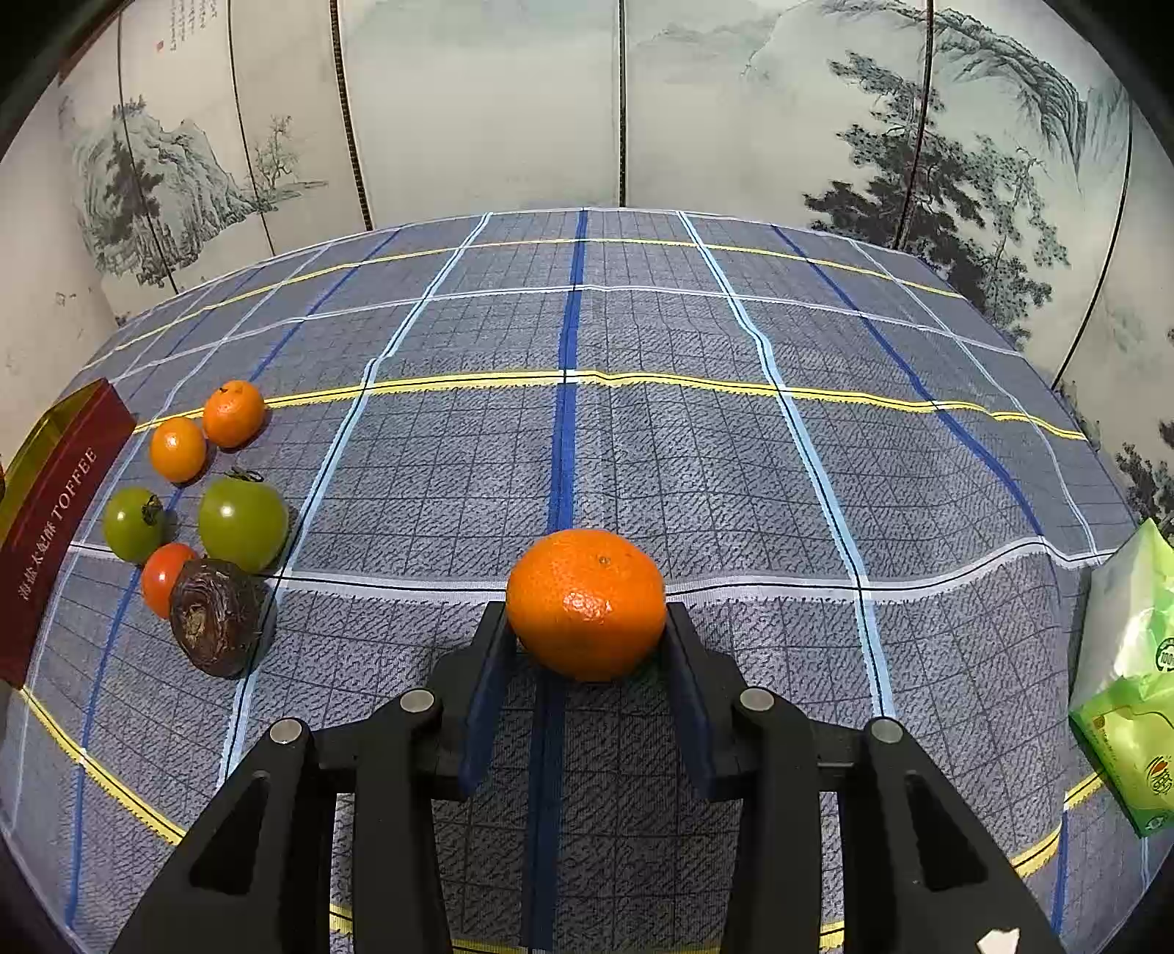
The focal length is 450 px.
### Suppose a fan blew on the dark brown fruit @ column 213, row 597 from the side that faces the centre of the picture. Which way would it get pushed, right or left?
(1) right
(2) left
(2)

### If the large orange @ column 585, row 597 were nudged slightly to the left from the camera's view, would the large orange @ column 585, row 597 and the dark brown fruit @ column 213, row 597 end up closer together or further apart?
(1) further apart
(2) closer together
(2)

